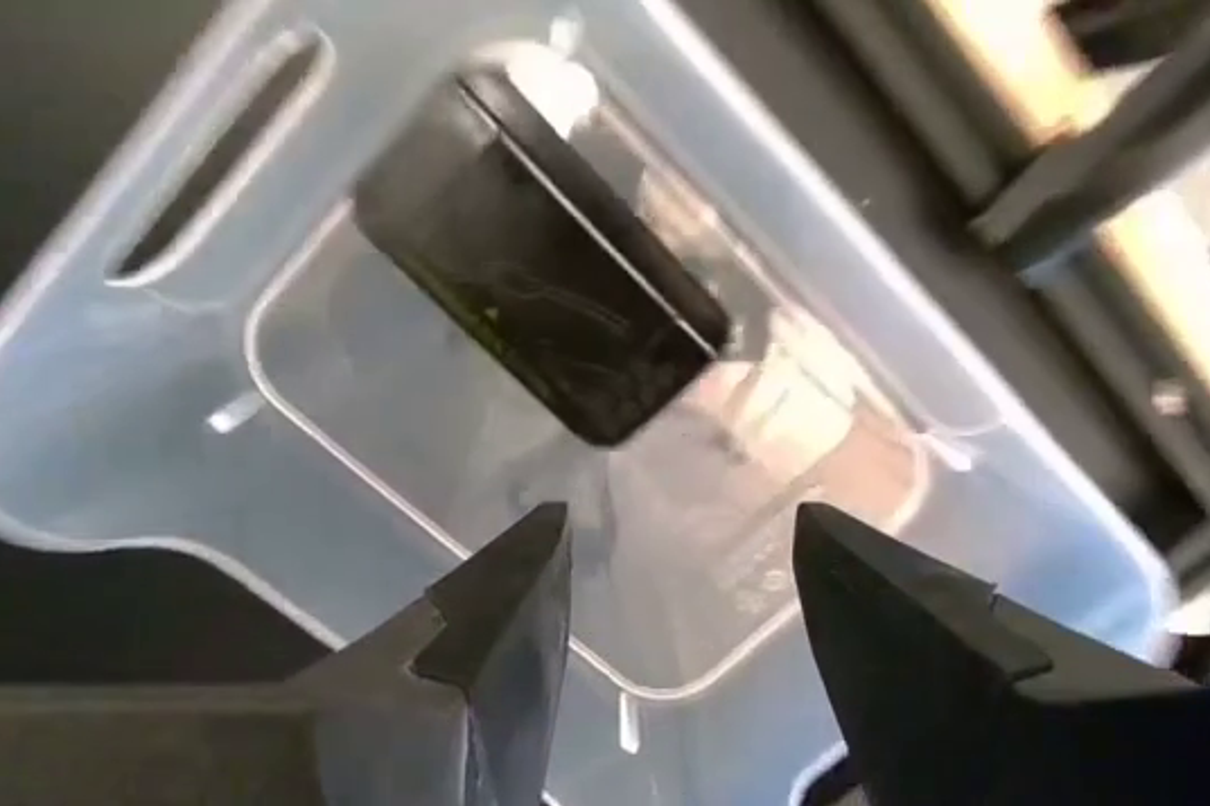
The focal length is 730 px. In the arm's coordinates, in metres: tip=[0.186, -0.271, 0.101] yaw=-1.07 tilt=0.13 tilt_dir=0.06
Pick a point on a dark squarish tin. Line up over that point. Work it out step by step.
Dark squarish tin: pixel (542, 285)
Where the gripper would land: (636, 393)
Error right in the picture ≈ -0.024 m
Error up in the picture ≈ 0.030 m
Picture right, in the arm's axes = (cos(yaw), sin(yaw)) = (cos(-1.07), sin(-1.07)) = (0.480, -0.877)
Picture up, in the arm's axes = (-sin(yaw), cos(yaw)) = (0.877, 0.480)
Move = error right × picture right + error up × picture up = -0.024 × (0.480, -0.877) + 0.030 × (0.877, 0.480) = (0.015, 0.035) m
Target = tip + move = (0.186, -0.271) + (0.015, 0.035) = (0.201, -0.236) m
Distance to move = √(0.015² + 0.035²) = 0.038 m
Lined up already (within 0.02 m)? 0.038 ≥ 0.02, so no
